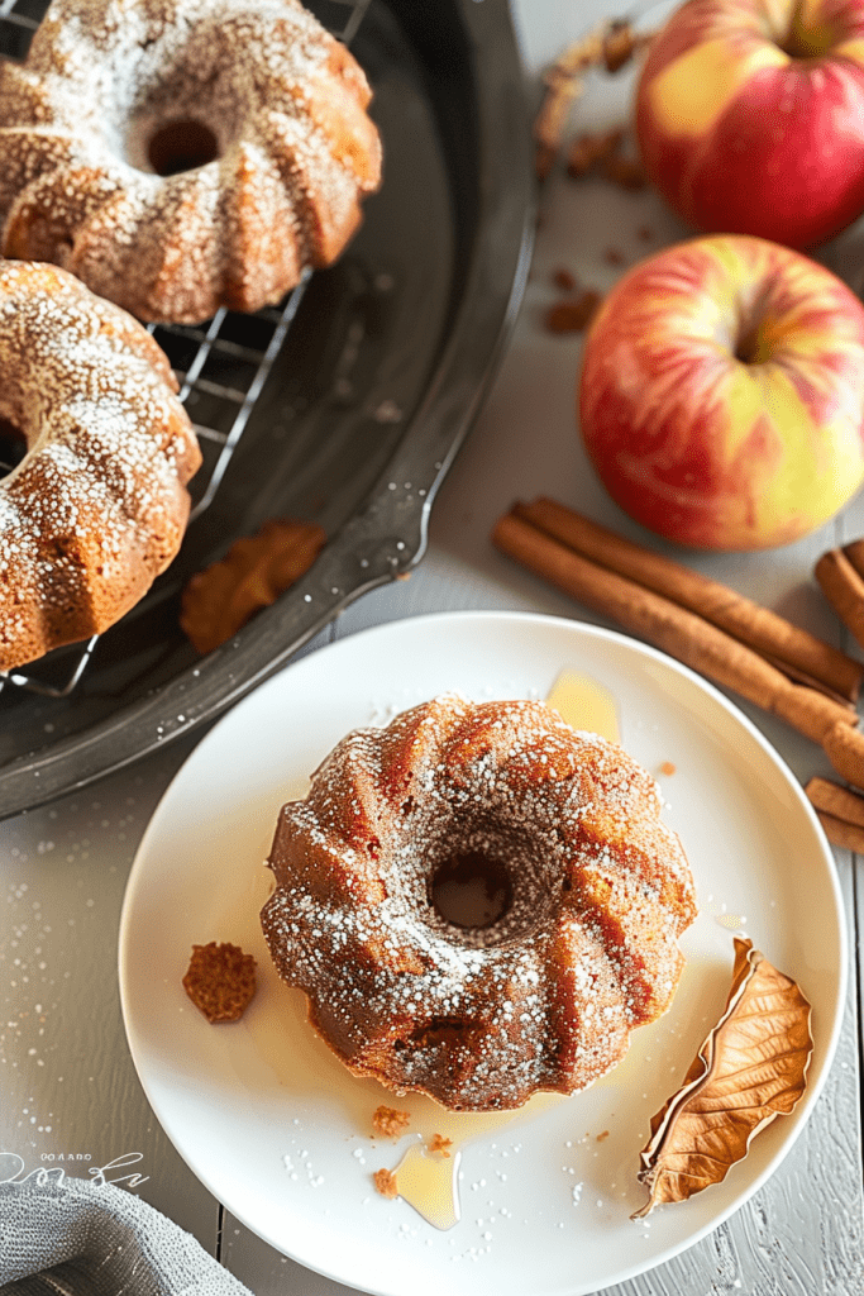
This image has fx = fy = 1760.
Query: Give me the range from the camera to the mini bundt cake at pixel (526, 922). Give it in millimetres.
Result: 438 millimetres
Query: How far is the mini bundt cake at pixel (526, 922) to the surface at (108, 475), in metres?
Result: 0.154 metres
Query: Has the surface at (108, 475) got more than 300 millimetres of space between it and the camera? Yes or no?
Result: yes
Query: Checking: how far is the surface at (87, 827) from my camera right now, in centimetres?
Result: 48.8 centimetres
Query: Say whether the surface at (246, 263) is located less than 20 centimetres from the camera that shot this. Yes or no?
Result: no
